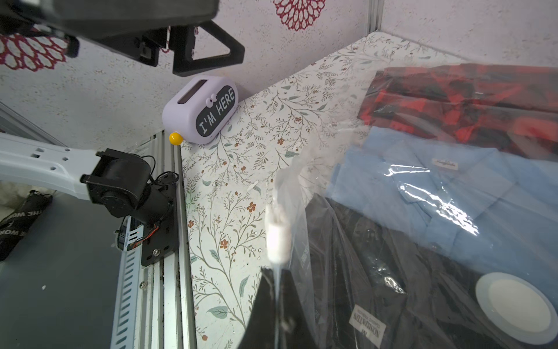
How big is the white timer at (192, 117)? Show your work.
Actual size ≈ 21.8 cm
Edges: (170, 140), (231, 80)
Size in pixels = √((231 - 170)² + (140 - 80)²) = 86 px
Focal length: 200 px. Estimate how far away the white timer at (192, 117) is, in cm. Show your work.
Depth = focal length × actual size / size in pixels = 200 × 21.8 / 86 = 50.7 cm
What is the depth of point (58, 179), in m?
0.28
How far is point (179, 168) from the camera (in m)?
0.50
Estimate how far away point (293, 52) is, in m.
0.64
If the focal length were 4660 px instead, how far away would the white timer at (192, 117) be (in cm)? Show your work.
Depth = focal length × actual size / size in pixels = 4660 × 21.8 / 86 = 1181.3 cm
